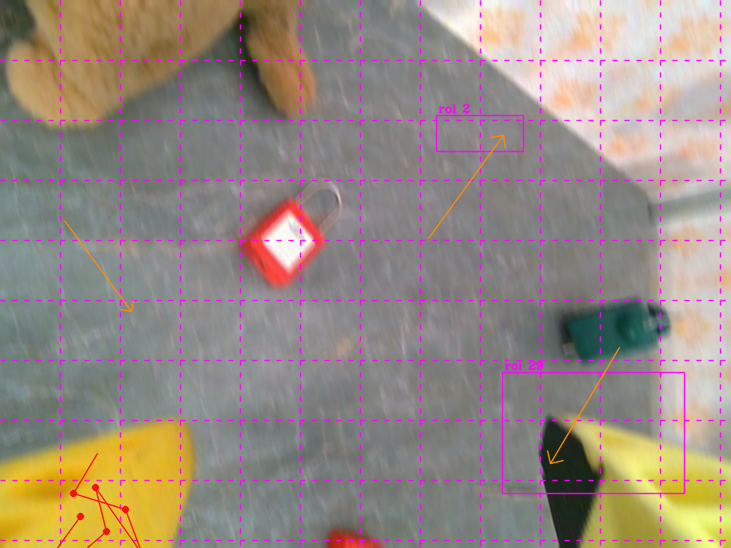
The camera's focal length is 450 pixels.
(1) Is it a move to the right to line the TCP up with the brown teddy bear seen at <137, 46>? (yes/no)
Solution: no
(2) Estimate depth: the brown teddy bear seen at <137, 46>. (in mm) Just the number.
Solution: 188
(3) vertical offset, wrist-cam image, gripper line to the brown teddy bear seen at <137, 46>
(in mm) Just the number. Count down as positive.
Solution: -77
